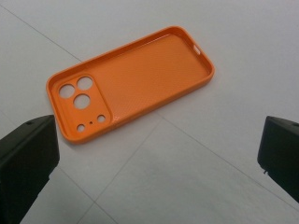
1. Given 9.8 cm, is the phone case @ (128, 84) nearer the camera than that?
nope
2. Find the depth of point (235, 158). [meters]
0.173 m
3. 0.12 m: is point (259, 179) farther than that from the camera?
yep
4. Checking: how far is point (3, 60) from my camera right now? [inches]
8.7 in
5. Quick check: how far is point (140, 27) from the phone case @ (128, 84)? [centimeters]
7.7 cm
